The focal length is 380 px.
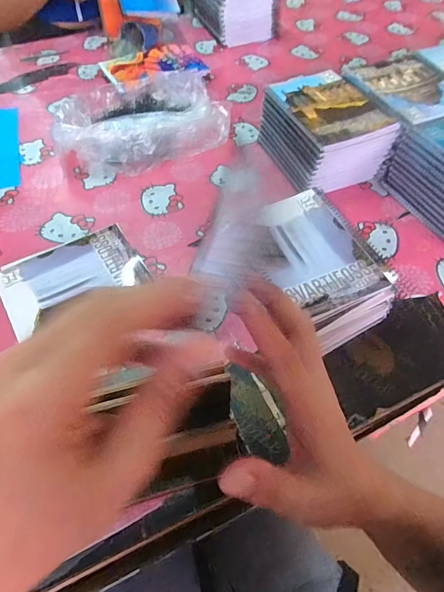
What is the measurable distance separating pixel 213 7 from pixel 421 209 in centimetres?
80.7

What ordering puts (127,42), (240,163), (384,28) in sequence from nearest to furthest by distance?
1. (240,163)
2. (127,42)
3. (384,28)

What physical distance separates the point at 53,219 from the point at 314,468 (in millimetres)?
625

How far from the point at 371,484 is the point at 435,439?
125.7 cm

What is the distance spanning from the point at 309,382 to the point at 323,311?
0.263 metres

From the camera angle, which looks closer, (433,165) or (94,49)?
(433,165)

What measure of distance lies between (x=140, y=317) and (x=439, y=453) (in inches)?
56.16

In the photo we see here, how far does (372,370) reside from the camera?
0.510 m

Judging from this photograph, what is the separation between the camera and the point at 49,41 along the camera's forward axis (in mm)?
1150

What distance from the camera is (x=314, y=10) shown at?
1.208m

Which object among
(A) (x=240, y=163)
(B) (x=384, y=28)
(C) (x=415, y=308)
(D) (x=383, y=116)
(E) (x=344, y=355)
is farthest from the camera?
(B) (x=384, y=28)

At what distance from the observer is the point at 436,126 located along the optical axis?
0.625 m

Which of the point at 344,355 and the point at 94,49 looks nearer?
the point at 344,355

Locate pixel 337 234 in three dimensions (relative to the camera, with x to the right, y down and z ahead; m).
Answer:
(0.163, -0.088, 0.542)

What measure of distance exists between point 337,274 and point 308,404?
0.315 metres

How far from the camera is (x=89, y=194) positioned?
2.346 ft

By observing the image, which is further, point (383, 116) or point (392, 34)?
point (392, 34)

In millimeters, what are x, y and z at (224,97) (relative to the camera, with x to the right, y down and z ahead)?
(7, -473, 911)

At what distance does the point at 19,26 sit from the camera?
1130 mm

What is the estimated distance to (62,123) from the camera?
0.717 m

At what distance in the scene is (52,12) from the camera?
1131 mm

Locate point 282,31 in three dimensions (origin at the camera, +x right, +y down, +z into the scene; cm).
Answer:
(17.7, -76.9, 111.1)

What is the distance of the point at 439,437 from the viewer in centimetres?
127.6
